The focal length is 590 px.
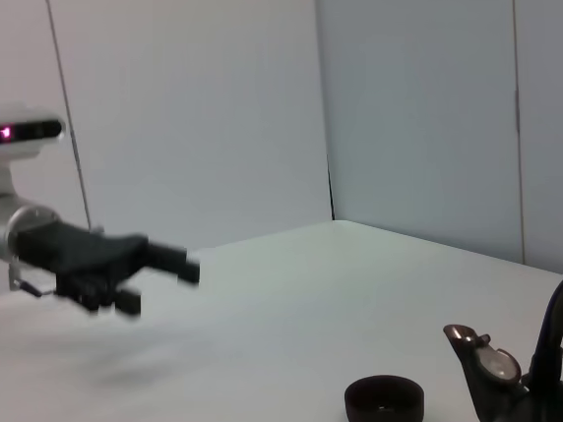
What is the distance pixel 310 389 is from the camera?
1.520 feet

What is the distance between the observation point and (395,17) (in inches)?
32.22

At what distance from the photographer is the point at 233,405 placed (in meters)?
0.450

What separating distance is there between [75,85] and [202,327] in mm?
406

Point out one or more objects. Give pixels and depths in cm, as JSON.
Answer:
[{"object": "cup", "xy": [384, 408], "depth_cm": 39.5}]

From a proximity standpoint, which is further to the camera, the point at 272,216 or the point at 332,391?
the point at 272,216

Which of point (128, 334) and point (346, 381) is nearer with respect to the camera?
point (346, 381)

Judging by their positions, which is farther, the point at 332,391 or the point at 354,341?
the point at 354,341

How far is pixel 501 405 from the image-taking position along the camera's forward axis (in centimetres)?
27.9

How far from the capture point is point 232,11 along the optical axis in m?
0.905

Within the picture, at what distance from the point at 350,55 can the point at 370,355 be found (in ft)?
1.795

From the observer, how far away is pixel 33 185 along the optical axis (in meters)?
0.814

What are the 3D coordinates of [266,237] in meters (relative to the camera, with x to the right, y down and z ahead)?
(-0.025, 0.044, 0.972)

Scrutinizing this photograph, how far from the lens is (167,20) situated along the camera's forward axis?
86.2cm

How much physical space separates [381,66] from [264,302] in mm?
402

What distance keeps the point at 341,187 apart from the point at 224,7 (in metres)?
0.343

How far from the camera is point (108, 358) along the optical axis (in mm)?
561

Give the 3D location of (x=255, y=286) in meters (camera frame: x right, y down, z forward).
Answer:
(-0.032, 0.093, 0.728)
